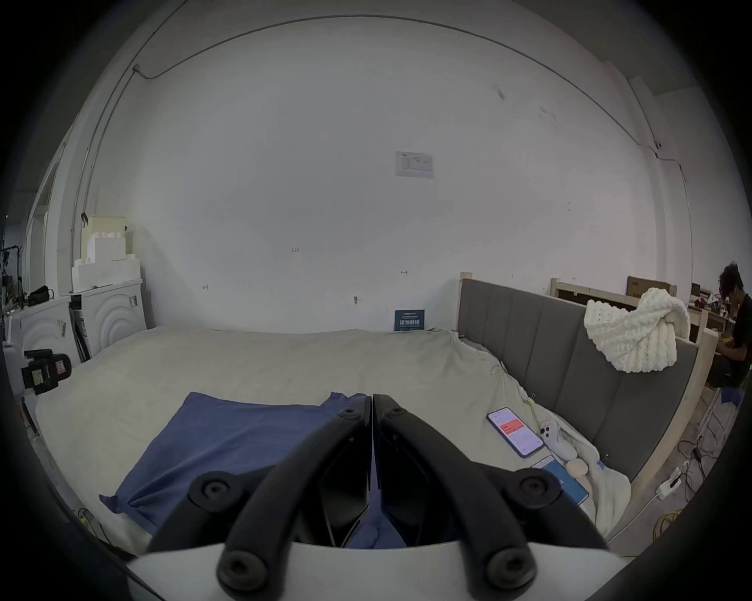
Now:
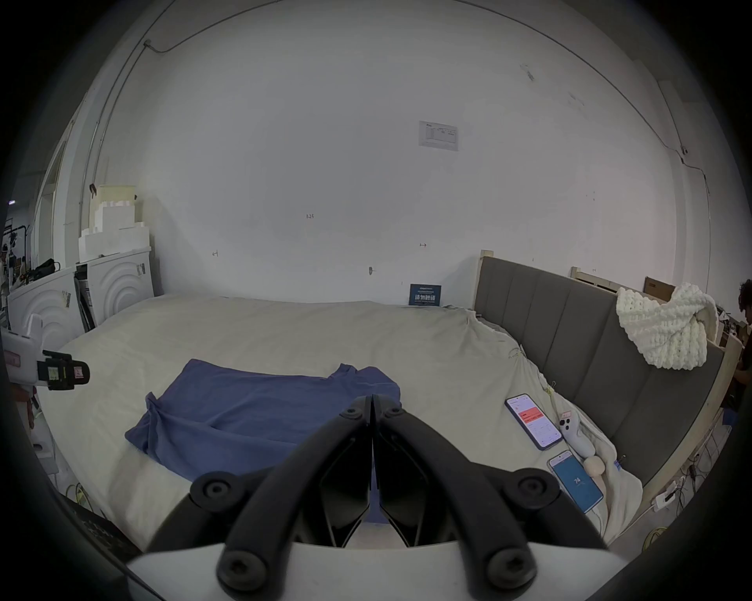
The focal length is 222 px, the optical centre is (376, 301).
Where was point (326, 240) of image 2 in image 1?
[312, 272]
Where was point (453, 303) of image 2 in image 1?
[437, 325]
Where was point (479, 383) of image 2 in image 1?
[462, 401]
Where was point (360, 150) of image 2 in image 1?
[341, 184]
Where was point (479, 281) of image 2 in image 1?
[460, 303]
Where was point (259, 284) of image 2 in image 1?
[249, 316]
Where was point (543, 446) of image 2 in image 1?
[525, 454]
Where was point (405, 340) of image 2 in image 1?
[391, 365]
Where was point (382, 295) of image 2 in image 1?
[368, 322]
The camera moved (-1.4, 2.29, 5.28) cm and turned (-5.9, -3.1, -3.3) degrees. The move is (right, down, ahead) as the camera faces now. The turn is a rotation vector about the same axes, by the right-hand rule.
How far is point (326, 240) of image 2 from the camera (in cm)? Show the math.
Match in image 1: (312, 272)
Lens distortion: small
Corrected for the turn = (312, 272) rotated by (5.9, 3.1, 3.3) degrees = (326, 246)
Disparity in y = 246 - 240 = 6 px, too small to triangulate
Depth: about 114.0 cm
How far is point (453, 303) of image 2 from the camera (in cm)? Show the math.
Match in image 1: (437, 325)
Lens distortion: small
Corrected for the turn = (437, 325) rotated by (5.9, 3.1, 3.3) degrees = (449, 306)
Disparity in x = 449 - 453 = -4 px, too small to triangulate
Depth: about 124.8 cm
